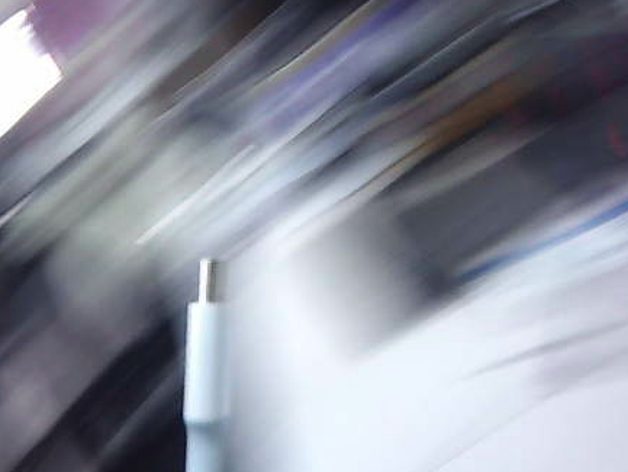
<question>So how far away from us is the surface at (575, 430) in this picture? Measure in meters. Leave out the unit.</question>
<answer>0.527</answer>
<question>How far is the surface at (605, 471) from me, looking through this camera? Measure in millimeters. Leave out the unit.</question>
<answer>485</answer>
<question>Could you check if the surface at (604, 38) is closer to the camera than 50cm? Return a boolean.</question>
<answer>False</answer>
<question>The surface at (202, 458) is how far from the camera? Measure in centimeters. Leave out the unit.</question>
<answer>8.8</answer>
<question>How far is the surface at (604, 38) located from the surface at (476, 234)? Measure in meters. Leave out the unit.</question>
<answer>0.354</answer>
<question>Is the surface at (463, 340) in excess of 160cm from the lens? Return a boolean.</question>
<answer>False</answer>
